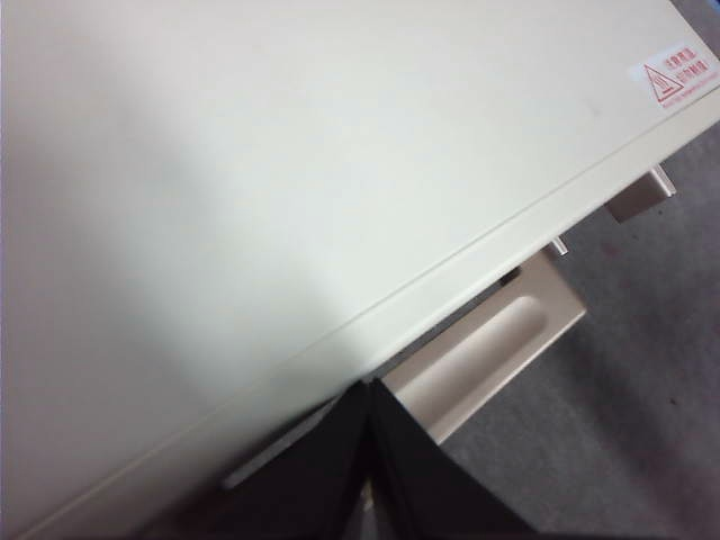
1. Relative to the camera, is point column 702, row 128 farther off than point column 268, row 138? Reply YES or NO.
YES
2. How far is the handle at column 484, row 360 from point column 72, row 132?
117 millimeters
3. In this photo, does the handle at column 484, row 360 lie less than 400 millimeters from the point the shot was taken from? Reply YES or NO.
YES
